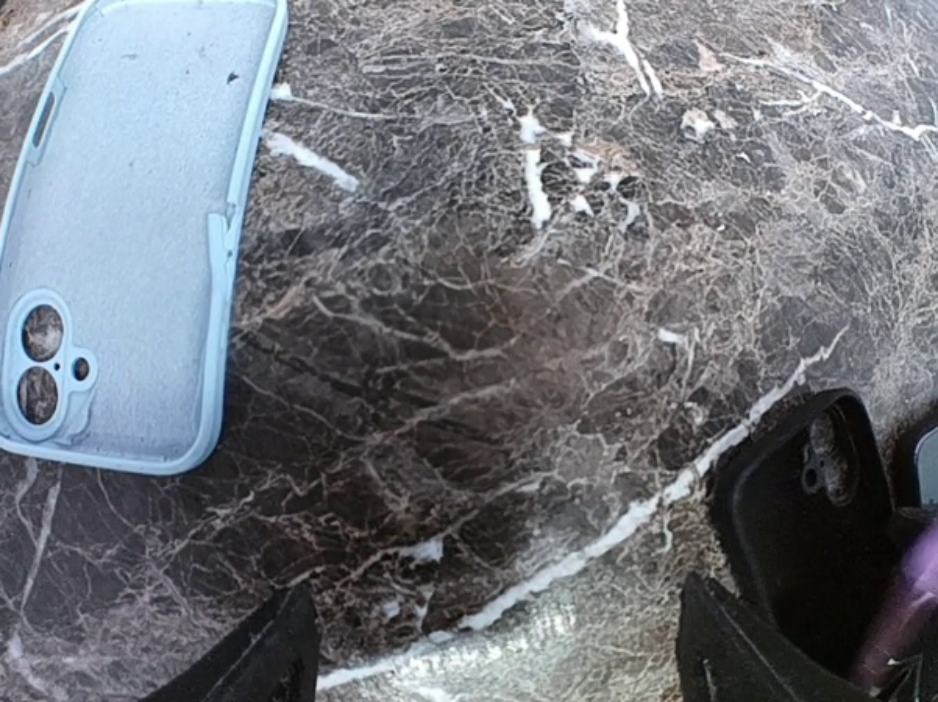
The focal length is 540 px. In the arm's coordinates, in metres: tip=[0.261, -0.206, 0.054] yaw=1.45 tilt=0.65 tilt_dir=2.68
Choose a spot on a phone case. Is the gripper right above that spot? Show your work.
Phone case: at (122, 217)
Going straight down, the gripper lands at: (458, 565)
Gap right in the picture ≈ -0.096 m
Gap up in the picture ≈ 0.092 m
Picture right, in the arm's axes = (cos(yaw), sin(yaw)) = (cos(1.45), sin(1.45)) = (0.121, 0.993)
Picture up, in the arm's axes = (-sin(yaw), cos(yaw)) = (-0.993, 0.121)
Move = gap right × picture right + gap up × picture up = -0.096 × (0.121, 0.993) + 0.092 × (-0.993, 0.121) = (-0.103, -0.084) m
Goal = tip + move = (0.261, -0.206) + (-0.103, -0.084) = (0.158, -0.290) m
Length of the move = √((-0.103)² + (-0.084)²) = 0.133 m
Lined up (within 0.02 m)? 0.133 ≥ 0.02, so no
